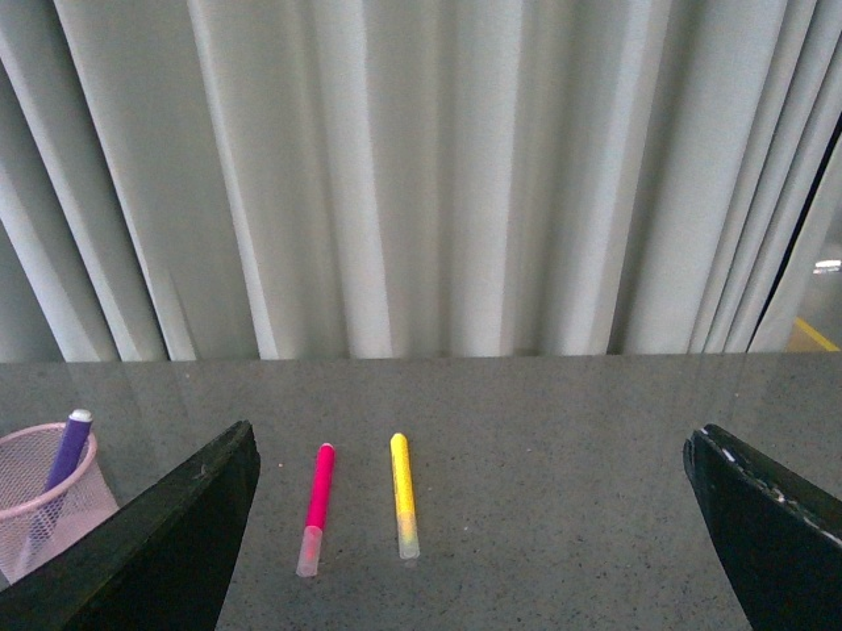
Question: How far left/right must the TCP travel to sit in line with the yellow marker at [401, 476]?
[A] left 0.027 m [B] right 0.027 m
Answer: [A] left 0.027 m

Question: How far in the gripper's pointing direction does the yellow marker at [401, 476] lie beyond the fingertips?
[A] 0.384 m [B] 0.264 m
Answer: [B] 0.264 m

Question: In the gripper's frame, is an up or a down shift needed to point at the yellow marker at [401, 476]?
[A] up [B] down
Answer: [B] down

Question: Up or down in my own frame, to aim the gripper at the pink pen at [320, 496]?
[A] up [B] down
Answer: [B] down

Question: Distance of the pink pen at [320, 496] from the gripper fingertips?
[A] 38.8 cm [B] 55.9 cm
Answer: [A] 38.8 cm

